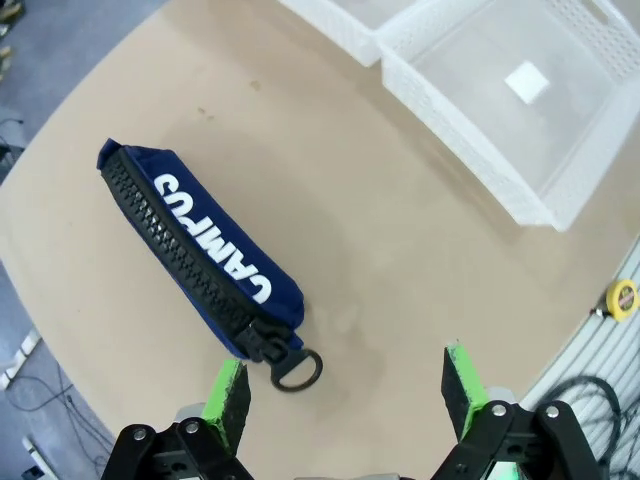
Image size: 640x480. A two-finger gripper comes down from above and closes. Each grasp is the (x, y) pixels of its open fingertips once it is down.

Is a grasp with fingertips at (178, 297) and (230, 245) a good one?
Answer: Yes

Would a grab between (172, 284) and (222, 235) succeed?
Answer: Yes

